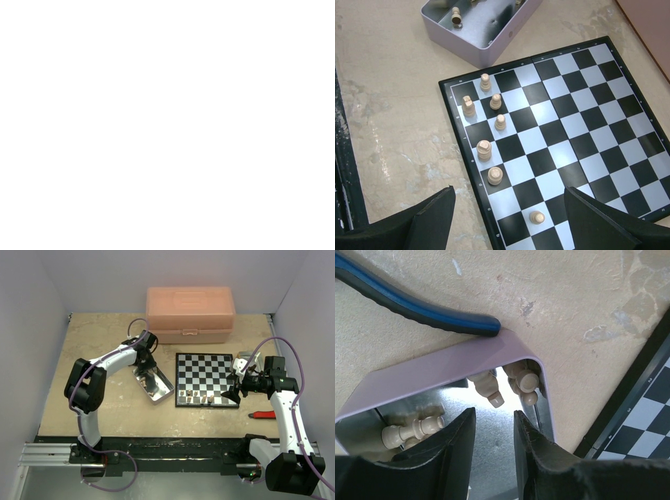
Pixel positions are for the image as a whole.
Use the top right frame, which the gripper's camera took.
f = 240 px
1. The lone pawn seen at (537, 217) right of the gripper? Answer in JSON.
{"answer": true}
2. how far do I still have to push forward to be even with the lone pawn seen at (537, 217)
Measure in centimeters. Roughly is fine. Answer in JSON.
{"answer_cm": 5}
